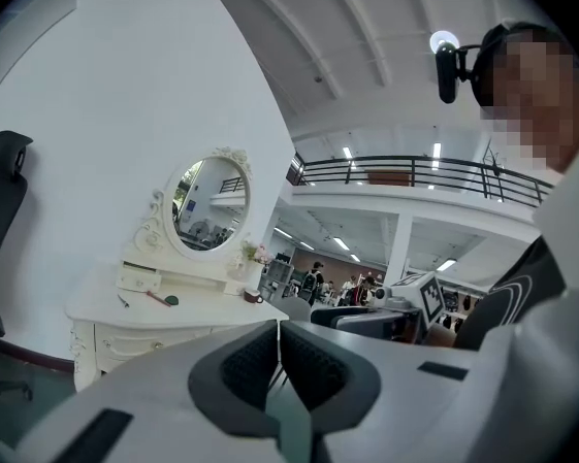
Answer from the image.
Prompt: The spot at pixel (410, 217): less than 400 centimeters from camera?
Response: yes

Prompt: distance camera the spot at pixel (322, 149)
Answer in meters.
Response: Maybe 3.602 meters.

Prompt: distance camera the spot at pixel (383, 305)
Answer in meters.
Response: I'd say 0.213 meters.

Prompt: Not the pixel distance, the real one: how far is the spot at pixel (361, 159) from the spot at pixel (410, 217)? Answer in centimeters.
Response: Approximately 171.0 centimeters.

